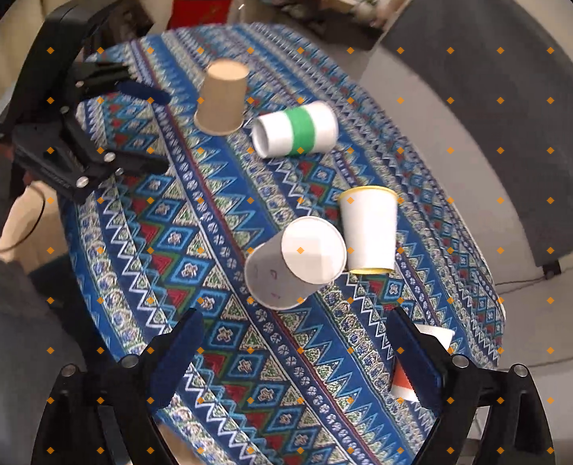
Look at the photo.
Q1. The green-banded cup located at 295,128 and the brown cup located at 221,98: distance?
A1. Around 3.7 inches

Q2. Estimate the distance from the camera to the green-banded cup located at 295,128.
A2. Around 10.7 inches

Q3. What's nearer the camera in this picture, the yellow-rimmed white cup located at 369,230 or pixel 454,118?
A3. The yellow-rimmed white cup located at 369,230

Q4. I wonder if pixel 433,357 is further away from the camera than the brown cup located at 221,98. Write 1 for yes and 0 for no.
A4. 0

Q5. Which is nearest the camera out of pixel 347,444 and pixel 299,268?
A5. Pixel 299,268

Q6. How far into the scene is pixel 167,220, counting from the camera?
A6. Around 9.4 inches

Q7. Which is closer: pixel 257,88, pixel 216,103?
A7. Pixel 216,103

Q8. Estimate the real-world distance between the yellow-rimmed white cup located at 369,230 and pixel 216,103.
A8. Around 9.1 inches

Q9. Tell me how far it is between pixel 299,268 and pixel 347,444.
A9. Around 9.2 inches

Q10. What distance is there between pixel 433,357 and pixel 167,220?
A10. Around 10.0 inches

